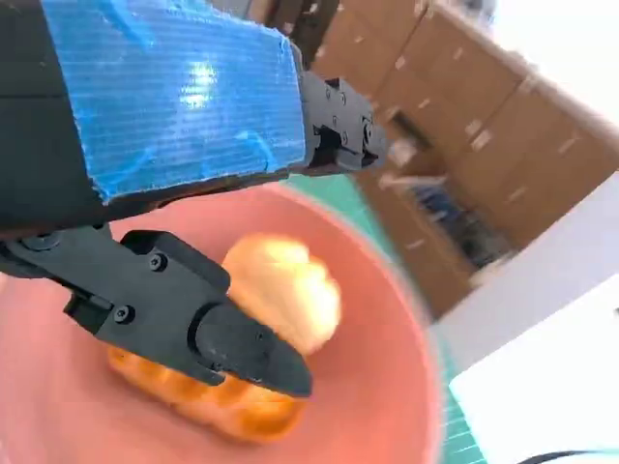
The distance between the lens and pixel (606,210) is 71 cm.
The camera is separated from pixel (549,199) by 139 cm.
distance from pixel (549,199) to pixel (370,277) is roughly 142 cm
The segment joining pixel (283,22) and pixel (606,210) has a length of 247 cm.
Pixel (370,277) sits 26 cm from the camera.
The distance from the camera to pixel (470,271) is 132 cm.
